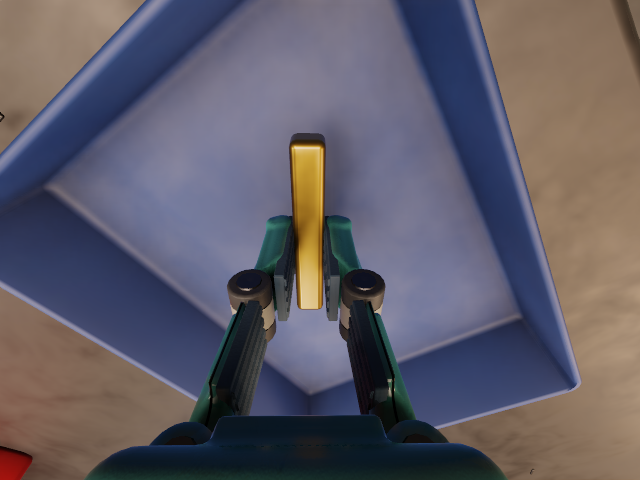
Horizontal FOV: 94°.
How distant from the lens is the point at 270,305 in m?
0.10

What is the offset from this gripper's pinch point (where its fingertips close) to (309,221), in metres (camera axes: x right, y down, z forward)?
(0.001, -0.014, -0.009)

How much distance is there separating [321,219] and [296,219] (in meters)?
0.01

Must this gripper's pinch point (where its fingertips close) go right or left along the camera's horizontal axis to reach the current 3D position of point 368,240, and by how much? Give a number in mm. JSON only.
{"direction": "right", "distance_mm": 35}

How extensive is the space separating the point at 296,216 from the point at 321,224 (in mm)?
11

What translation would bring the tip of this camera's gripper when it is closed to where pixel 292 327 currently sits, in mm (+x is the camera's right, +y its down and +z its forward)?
(-16, 60, 91)

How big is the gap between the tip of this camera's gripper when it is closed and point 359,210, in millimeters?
51

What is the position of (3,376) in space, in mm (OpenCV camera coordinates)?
(-282, 122, 266)

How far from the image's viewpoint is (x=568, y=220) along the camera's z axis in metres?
0.18

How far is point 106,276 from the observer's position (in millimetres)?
166

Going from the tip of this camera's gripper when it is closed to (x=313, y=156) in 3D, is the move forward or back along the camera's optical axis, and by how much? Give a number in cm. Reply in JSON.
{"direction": "back", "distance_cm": 2.5}

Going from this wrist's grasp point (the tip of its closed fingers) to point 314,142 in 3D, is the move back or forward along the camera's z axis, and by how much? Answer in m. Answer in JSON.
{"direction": "back", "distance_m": 0.026}

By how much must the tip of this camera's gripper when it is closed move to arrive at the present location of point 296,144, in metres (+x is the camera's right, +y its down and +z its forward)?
(-0.004, -0.042, -0.027)

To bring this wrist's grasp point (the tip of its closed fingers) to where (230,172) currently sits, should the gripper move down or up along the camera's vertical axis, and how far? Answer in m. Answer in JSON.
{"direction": "up", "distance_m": 0.042}

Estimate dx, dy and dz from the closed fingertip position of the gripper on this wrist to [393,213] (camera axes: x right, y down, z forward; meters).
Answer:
(0.048, -0.022, 0.037)

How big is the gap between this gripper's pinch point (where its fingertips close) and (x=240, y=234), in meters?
0.06

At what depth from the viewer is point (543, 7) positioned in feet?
0.41

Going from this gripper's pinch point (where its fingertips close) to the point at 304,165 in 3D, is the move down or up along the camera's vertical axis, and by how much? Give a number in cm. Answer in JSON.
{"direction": "up", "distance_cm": 3.5}

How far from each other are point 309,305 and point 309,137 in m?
0.09

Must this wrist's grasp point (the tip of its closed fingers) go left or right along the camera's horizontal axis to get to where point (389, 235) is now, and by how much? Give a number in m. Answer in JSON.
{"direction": "right", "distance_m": 0.047}
